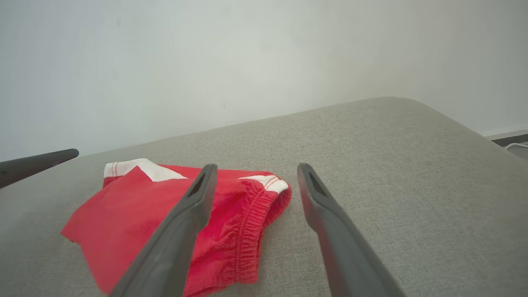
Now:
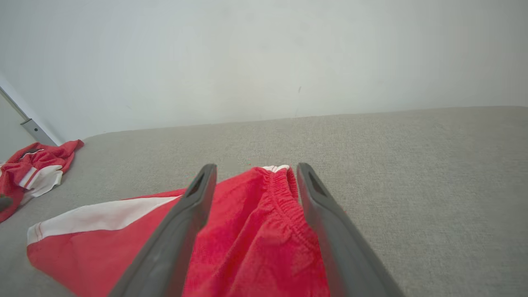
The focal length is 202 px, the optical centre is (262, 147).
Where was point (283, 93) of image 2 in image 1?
[210, 110]
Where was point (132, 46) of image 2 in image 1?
[54, 80]
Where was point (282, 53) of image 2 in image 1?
[202, 76]
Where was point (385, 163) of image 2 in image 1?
[274, 148]
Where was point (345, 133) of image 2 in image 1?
[250, 132]
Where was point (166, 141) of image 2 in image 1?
[92, 164]
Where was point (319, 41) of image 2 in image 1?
[231, 64]
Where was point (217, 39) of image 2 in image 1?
[140, 67]
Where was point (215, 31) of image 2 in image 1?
[137, 60]
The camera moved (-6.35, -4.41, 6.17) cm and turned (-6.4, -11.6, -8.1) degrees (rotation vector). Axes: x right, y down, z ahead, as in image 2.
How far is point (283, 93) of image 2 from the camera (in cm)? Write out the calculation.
Match in image 1: (210, 110)
Lens distortion: small
With the camera's turn undone = (210, 110) rotated by (6.4, 11.6, 8.1) degrees = (258, 83)
Disparity in x = 258 - 283 = -25 px
Pixels from centre = 258 - 262 = -4 px
Depth = (focal length * move right - pixels from centre * move ahead) / disparity = (202 * (-6.35) - (-4) * 6.17) / (-25) = (-1282.7 - (-24.68)) / (-25) = -1258.02 / (-25) = 50.3 cm
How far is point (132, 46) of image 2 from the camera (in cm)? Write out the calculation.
Match in image 1: (54, 80)
Lens distortion: too large to triangulate
Estimated depth ≈ 51.0 cm
